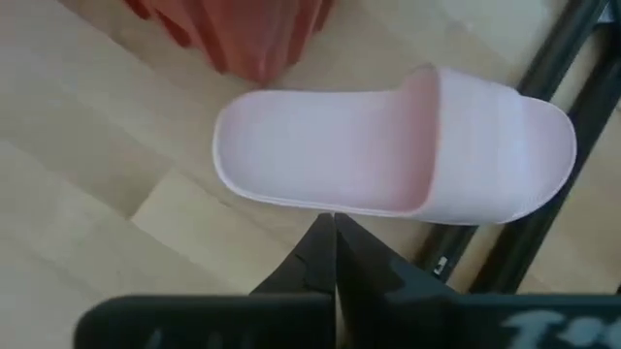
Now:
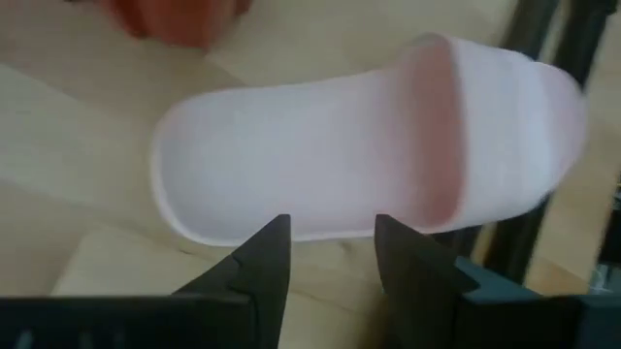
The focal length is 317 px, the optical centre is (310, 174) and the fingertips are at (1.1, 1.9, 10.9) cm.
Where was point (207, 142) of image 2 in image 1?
[253, 126]
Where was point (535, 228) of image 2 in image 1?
[539, 235]
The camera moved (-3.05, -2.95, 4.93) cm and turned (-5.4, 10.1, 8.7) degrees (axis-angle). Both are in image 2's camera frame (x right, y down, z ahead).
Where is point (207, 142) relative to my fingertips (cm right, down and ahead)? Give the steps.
Match in image 1: (253, 126)
Lens distortion: small
Without the rotation = (253, 126) rotated by (5.4, -10.1, -8.7) degrees = (182, 106)
Shift in y = 106 - 142 = -36 px
Pixels from centre = 106 - 174 = -68 px
Depth = (focal length · move down - pixels from centre · move ahead) / shift = (317 · (-2.95) - (-68) · 4.93) / (-36) = (-935.15 - (-335.24)) / (-36) = -599.91 / (-36) = 16.7 cm
Right of the camera = (x - centre x) · depth / focal length = (207 - 310) · 16.7 / 317 = -5.4 cm
Down from the camera = (y - centre y) · depth / focal length = (142 - 174) · 16.7 / 317 = -1.7 cm
From the fingertips = (right, down, depth) - fingertips = (-5.4, -1.7, 16.7) - (1.1, 1.9, 10.9) = (-6.5, -3.6, 5.8) cm
Would the fingertips close on that exact spot? no
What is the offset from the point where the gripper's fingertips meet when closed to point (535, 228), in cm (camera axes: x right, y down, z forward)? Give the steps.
Match in image 1: (539, 235)
Lens distortion: small
Without the rotation = (539, 235) rotated by (5.4, -10.1, -8.7) degrees = (465, 173)
Shift in x = 465 - 535 = -70 px
Pixels from centre = 465 - 310 = 155 px
Depth = (focal length · move right - pixels from centre · move ahead) / shift = (317 · (-3.05) - 155 · 4.93) / (-70) = (-966.85 - 764.15) / (-70) = -1731 / (-70) = 24.7 cm
Right of the camera ≈ 17.8 cm
Down from the camera ≈ 4.3 cm
From the fingertips = (right, down, depth) - fingertips = (17.8, 4.3, 24.7) - (1.1, 1.9, 10.9) = (16.7, 2.4, 13.8) cm
Would the fingertips close on that exact spot? no
